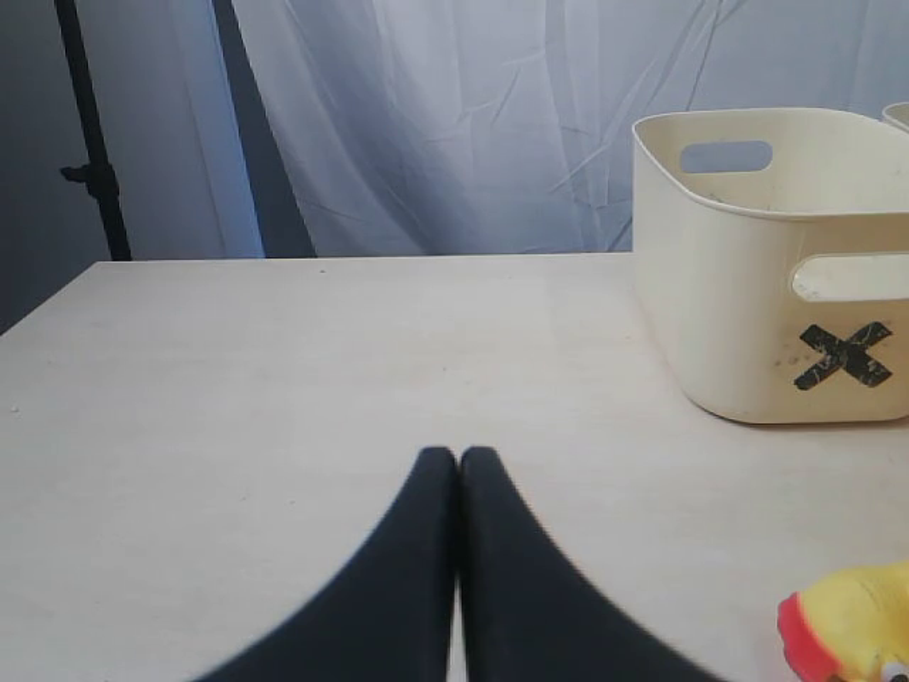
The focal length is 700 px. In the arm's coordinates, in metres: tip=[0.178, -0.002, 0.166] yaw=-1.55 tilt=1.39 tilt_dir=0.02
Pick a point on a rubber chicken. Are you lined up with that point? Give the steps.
Rubber chicken: pixel (844, 625)
Where the gripper would land if lowered straight down: below the picture
Error right in the picture ~ 0.149 m
Error up in the picture ~ 0.089 m
Picture right, in the arm's axes = (cos(yaw), sin(yaw)) = (cos(-1.55), sin(-1.55)) = (0.021, -1.000)
Picture up, in the arm's axes = (-sin(yaw), cos(yaw)) = (1.000, 0.021)
Move = error right * picture right + error up * picture up = 0.149 * (0.021, -1.000) + 0.089 * (1.000, 0.021) = (0.092, -0.147) m
New position = tip + move = (0.178, -0.002) + (0.092, -0.147) = (0.270, -0.149) m
Length of the move = sqrt(0.092**2 + (-0.147)**2) = 0.173 m
Lined up (within 0.02 m)? 0.173 >= 0.02, so no
